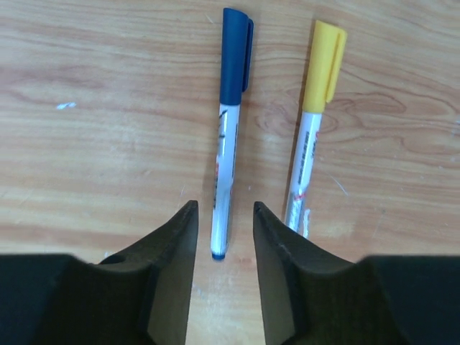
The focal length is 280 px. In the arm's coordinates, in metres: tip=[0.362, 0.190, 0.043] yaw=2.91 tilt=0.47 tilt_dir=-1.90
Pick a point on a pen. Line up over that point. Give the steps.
Pen: pixel (237, 26)
Spot straight below the gripper: (215, 196)
Error right in the image ≈ 0.010 m
Error up in the image ≈ 0.087 m
Image right, in the arm's axes = (cos(yaw), sin(yaw)) = (cos(2.91), sin(2.91)) = (-0.973, 0.230)
Image up, in the arm's axes = (-sin(yaw), cos(yaw)) = (-0.230, -0.973)
Move = error right × image right + error up × image up = 0.010 × (-0.973, 0.230) + 0.087 × (-0.230, -0.973) = (-0.030, -0.082) m
Target = tip + move = (0.362, 0.190) + (-0.030, -0.082) = (0.332, 0.108) m
Length of the move = √((-0.030)² + (-0.082)²) = 0.087 m
Lined up already (within 0.02 m)? 0.087 ≥ 0.02, so no
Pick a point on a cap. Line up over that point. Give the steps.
Cap: pixel (329, 37)
Spot straight below the gripper: (215, 196)
Error right in the image ≈ 0.053 m
Error up in the image ≈ 0.083 m
Image right, in the arm's axes = (cos(yaw), sin(yaw)) = (cos(2.91), sin(2.91)) = (-0.973, 0.230)
Image up, in the arm's axes = (-sin(yaw), cos(yaw)) = (-0.230, -0.973)
Move = error right × image right + error up × image up = 0.053 × (-0.973, 0.230) + 0.083 × (-0.230, -0.973) = (-0.071, -0.069) m
Target = tip + move = (0.362, 0.190) + (-0.071, -0.069) = (0.291, 0.121) m
Length of the move = √((-0.071)² + (-0.069)²) = 0.099 m
Lined up already (within 0.02 m)? 0.099 ≥ 0.02, so no
